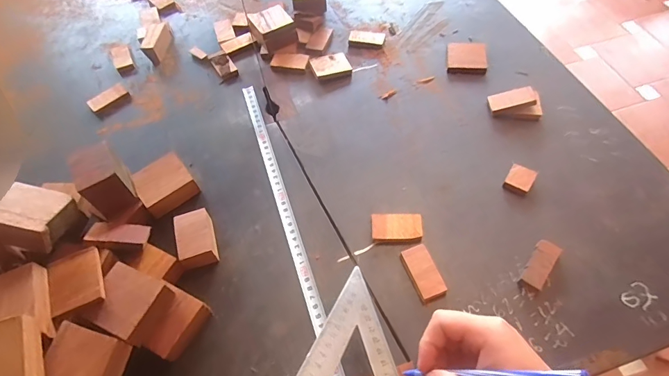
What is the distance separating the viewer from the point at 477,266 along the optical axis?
0.417 m

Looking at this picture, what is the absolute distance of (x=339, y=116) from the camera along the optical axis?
1.772ft

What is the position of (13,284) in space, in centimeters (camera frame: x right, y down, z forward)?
(-27.6, 8.3, 34.0)

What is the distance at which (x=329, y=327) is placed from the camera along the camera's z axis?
13.14 inches

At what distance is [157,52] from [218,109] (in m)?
0.166

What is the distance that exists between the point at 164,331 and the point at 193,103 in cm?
32.8

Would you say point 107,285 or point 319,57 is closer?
point 107,285

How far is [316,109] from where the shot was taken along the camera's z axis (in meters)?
0.550

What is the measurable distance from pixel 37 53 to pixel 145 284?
526 mm

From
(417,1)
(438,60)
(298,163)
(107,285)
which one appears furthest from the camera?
(417,1)

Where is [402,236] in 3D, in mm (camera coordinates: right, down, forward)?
(74, 53, 429)

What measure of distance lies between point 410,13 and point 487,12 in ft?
0.405

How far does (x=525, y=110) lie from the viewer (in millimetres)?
514

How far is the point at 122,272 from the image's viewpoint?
0.372 meters

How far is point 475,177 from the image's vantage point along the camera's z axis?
47.7cm

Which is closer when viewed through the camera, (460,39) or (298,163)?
(298,163)

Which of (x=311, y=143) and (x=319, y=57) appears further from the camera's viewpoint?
(x=319, y=57)

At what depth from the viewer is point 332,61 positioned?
58.9cm

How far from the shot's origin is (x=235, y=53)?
61.7 cm

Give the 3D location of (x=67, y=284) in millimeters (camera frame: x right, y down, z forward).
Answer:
(-244, 88, 361)

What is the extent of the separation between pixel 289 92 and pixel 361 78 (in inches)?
4.27

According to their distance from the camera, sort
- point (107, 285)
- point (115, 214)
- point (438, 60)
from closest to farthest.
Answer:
point (107, 285) → point (115, 214) → point (438, 60)

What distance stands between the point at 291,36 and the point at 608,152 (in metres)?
0.466
